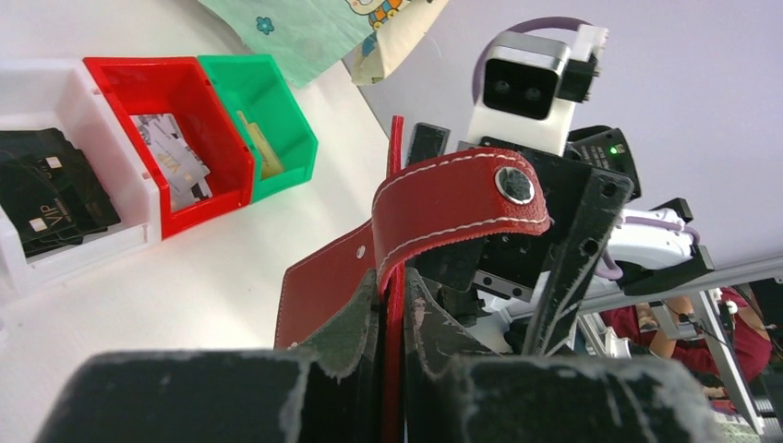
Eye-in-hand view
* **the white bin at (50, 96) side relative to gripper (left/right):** left
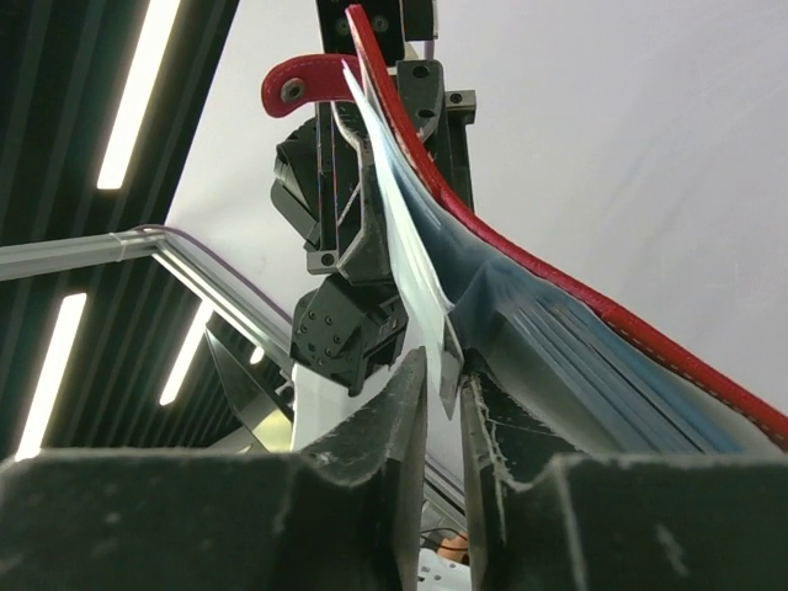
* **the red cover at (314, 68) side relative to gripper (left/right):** left
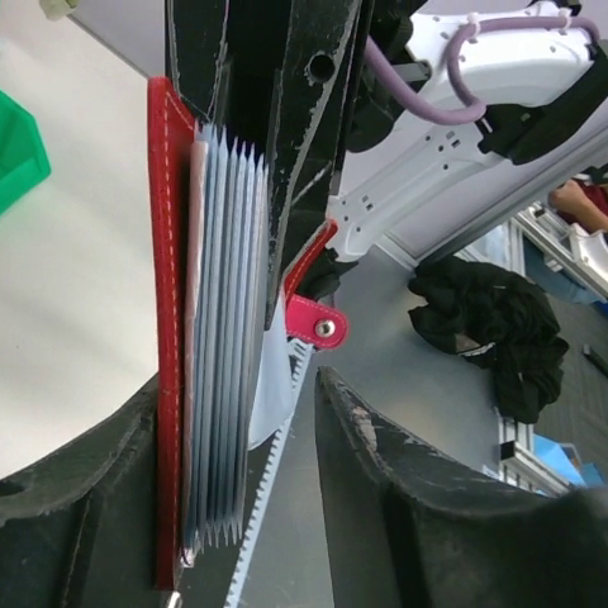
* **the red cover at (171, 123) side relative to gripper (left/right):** left
